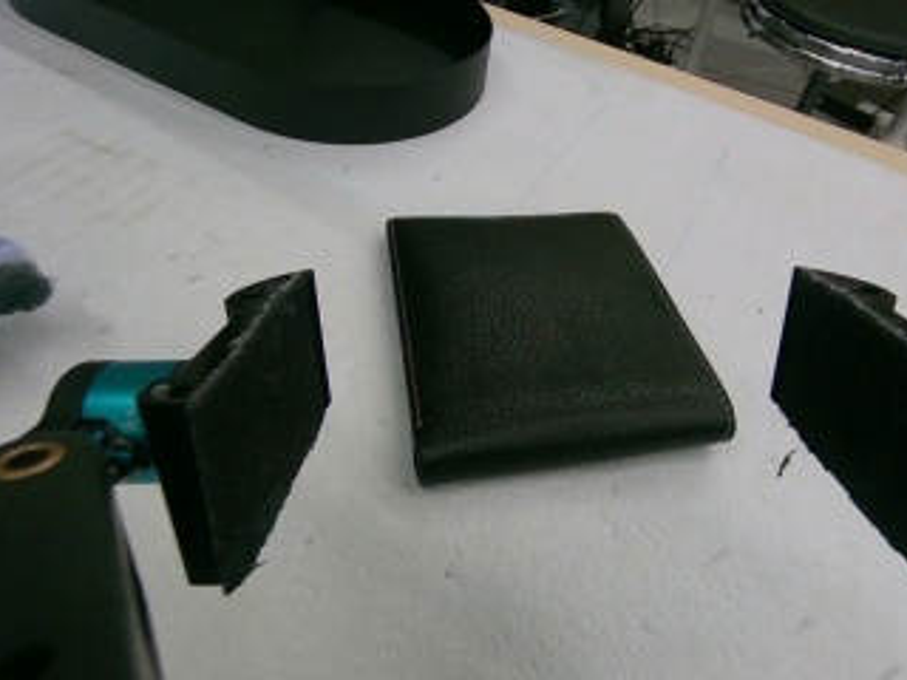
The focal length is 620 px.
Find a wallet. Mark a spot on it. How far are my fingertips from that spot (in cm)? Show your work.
Where the fingertips would meet: pixel (549, 375), depth ≈ 11.2 cm
Wallet: pixel (554, 341), depth ≈ 20.0 cm
Forward = object depth − fingertip depth = 20.0 − 11.2 = 8.8 cm
Right of the fingertips ≈ 0.8 cm
Down from the fingertips ≈ -0.6 cm
Distance = √(forward² + right² + down²) = √(8.8² + 0.8² + (-0.6)²) = 8.9 cm
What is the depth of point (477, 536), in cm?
16.8
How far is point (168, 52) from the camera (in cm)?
28.2
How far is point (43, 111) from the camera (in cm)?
27.3
